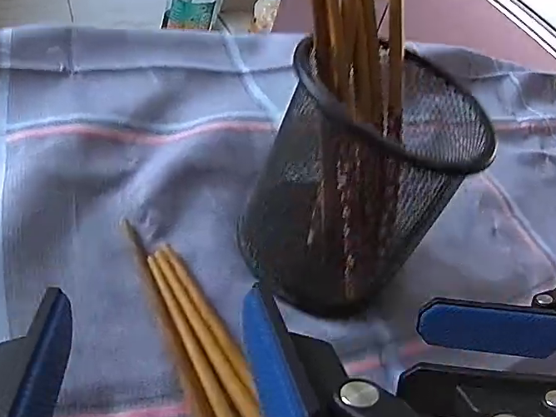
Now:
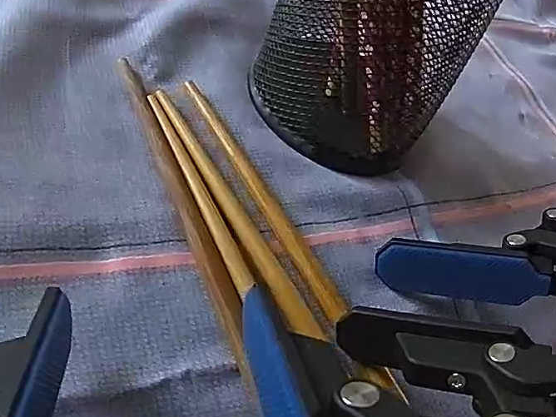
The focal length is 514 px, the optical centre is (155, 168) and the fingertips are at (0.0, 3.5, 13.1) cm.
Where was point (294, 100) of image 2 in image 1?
[278, 252]
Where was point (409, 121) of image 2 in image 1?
[384, 269]
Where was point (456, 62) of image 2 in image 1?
[429, 218]
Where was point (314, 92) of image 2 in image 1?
[297, 245]
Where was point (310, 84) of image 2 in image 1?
[294, 237]
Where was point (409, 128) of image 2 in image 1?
[384, 274]
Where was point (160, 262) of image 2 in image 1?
[161, 414]
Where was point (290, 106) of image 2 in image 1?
[275, 258]
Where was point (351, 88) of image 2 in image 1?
[330, 241]
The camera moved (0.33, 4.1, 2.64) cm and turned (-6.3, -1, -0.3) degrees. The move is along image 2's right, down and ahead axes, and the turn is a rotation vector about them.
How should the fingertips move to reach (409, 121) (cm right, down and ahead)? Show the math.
Same point in image 1: (384, 269)
Lens distortion: too large to triangulate
Depth by eye ≈ 17.5 cm
Right of the camera ≈ 9.5 cm
Down from the camera ≈ -1.7 cm
Offset = (right, down, depth) − fingertips = (9.5, -1.7, 17.5) − (0.0, 3.5, 13.1) = (9.5, -5.2, 4.4) cm
Between the fingers? no
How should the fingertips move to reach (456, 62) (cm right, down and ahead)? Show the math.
Same point in image 1: (429, 218)
Lens distortion: too large to triangulate
Depth by eye ≈ 15.3 cm
Right of the camera ≈ 10.4 cm
Down from the camera ≈ -3.7 cm
Offset = (right, down, depth) − fingertips = (10.4, -3.7, 15.3) − (0.0, 3.5, 13.1) = (10.4, -7.2, 2.2) cm
Between the fingers? no
